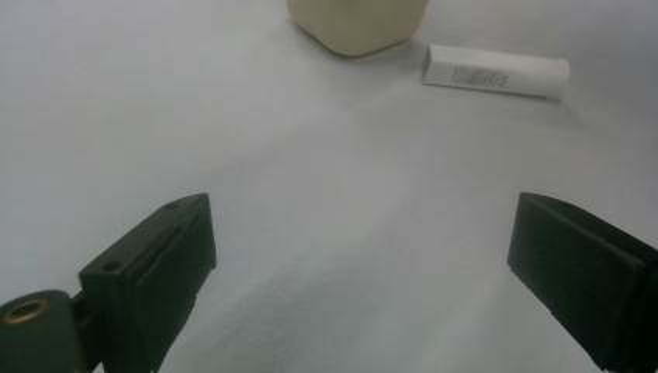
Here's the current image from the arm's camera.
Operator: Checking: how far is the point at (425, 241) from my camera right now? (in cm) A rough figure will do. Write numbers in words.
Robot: fifteen centimetres
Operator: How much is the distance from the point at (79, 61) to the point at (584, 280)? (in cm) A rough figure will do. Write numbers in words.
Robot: twenty-seven centimetres
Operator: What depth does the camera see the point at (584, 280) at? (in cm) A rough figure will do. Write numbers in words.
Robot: seven centimetres
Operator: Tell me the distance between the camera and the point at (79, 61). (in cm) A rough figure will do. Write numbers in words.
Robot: twenty-one centimetres
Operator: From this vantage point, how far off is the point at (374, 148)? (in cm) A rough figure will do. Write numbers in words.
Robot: nineteen centimetres
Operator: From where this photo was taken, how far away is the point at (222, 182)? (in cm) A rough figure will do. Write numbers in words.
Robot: sixteen centimetres
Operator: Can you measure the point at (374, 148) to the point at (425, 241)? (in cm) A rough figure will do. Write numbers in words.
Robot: six centimetres
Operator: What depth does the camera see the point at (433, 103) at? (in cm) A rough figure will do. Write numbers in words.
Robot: twenty-one centimetres
